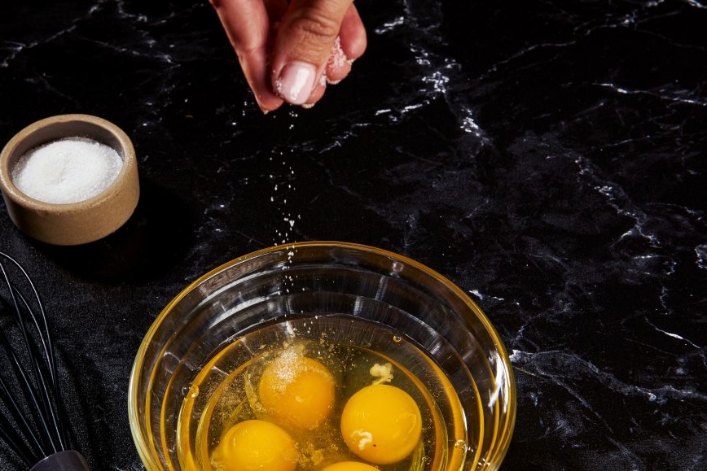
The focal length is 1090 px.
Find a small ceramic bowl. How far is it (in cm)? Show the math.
Location: (78, 212)
Edge pixels: (0, 186), (137, 181)
Size in pixels = √((137 - 0)² + (186 - 181)²) = 137 px
True size ≈ 6.4 cm
Depth = focal length · true size / size in pixels = 1090 · 6.4 / 137 = 50.9 cm
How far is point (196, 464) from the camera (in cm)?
44.8
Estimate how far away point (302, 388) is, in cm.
46.0
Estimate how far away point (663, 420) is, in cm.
47.6
